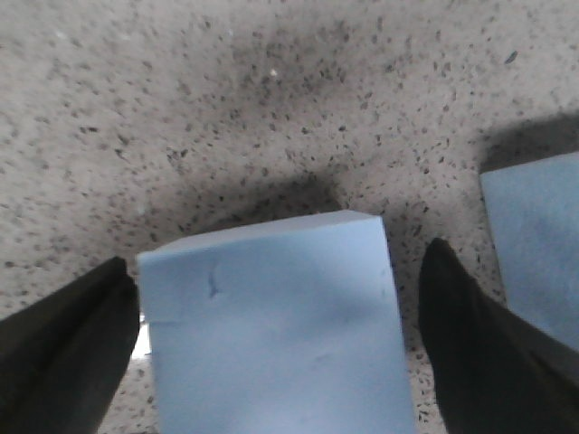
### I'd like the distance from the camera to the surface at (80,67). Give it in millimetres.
161 mm

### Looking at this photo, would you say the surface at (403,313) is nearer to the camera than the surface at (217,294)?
no

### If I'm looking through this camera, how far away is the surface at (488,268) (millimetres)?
165 mm

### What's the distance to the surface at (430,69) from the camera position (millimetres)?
166 mm

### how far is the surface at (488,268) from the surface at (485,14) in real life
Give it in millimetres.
95 mm

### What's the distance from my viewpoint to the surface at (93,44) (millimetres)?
161 mm

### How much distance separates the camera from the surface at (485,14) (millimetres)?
168 mm

